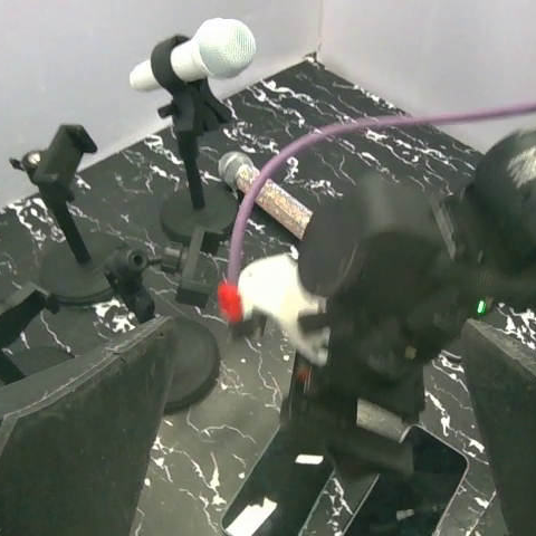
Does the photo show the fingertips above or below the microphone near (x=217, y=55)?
below

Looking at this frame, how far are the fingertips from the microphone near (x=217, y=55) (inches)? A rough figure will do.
13 inches

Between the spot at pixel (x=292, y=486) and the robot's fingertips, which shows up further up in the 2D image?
the robot's fingertips

